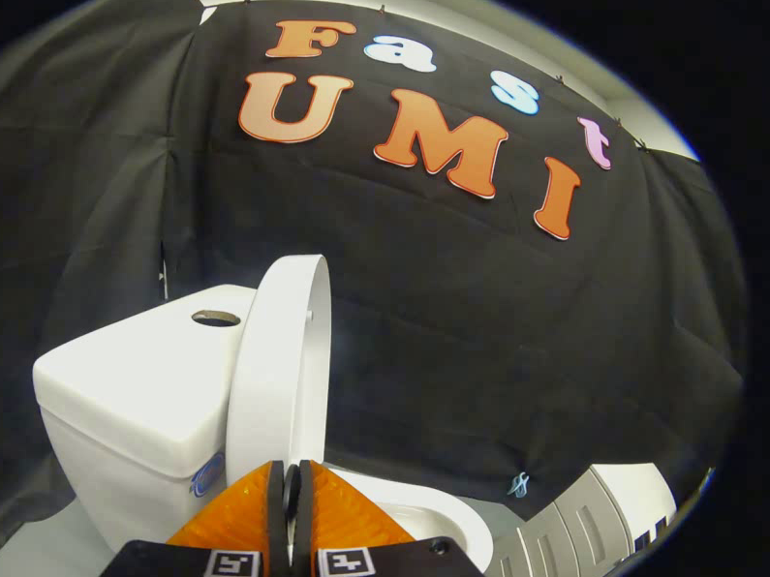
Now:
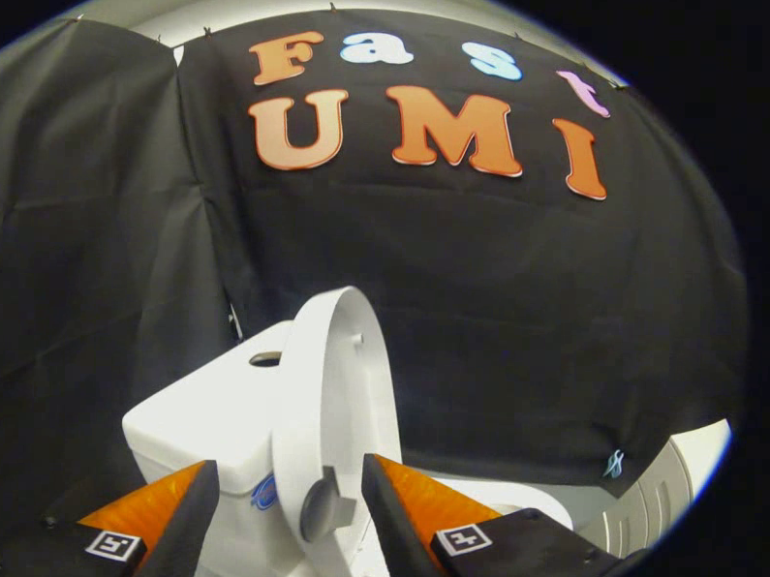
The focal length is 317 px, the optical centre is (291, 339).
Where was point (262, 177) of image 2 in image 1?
[234, 142]
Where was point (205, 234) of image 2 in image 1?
[157, 187]
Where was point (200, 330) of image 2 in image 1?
[126, 282]
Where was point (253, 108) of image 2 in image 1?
[252, 76]
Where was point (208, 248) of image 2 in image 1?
[155, 202]
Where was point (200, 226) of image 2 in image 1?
[156, 177]
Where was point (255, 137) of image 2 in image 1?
[241, 103]
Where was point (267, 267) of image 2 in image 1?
[209, 232]
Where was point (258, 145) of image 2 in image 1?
[241, 111]
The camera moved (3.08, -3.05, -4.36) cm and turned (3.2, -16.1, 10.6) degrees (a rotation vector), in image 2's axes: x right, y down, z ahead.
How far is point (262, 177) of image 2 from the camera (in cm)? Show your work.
In image 1: (234, 142)
Lens distortion: too large to triangulate
Depth ≈ 101.0 cm
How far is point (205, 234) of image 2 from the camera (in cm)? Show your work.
In image 1: (157, 187)
Lens distortion: too large to triangulate
Depth ≈ 108.8 cm
